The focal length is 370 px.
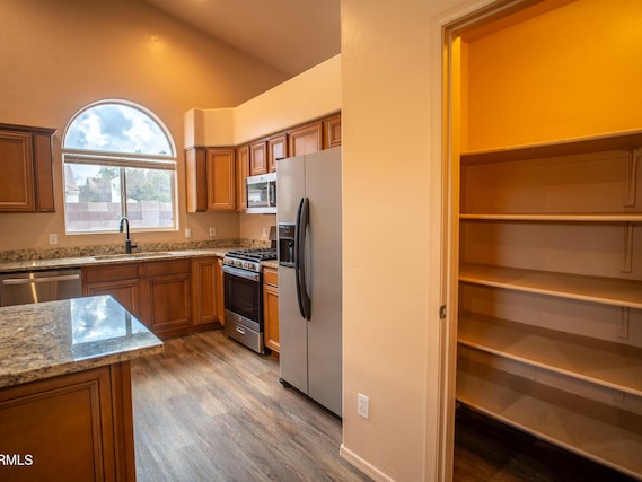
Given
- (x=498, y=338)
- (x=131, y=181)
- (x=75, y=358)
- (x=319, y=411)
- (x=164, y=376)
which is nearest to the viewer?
(x=75, y=358)

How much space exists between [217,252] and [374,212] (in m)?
2.81

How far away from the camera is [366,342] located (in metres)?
1.94

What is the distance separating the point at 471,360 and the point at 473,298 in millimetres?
422

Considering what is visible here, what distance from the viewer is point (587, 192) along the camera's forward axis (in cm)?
194

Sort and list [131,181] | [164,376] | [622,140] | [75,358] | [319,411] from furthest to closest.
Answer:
[131,181] > [164,376] > [319,411] > [622,140] > [75,358]

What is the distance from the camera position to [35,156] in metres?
3.39

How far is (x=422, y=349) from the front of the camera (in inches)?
65.3

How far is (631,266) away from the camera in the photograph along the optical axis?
1806mm

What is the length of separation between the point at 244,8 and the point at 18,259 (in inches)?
137

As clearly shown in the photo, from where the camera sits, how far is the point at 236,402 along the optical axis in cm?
267

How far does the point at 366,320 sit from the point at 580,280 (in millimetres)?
1096

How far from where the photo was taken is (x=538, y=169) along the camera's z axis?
2.11m

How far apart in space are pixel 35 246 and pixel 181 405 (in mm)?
2459

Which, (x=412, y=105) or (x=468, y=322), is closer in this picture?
(x=412, y=105)

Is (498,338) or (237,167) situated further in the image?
(237,167)

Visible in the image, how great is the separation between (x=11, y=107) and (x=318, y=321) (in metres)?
3.65

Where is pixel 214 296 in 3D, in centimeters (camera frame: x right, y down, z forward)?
(-123, 64, 422)

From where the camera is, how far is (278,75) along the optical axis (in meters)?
5.26

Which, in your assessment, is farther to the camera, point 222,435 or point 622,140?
point 222,435

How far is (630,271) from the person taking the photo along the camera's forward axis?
1813 mm

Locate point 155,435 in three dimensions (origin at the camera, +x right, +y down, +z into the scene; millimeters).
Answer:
(-1039, 1214, 2265)

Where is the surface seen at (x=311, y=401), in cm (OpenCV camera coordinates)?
(-7, 118, 270)
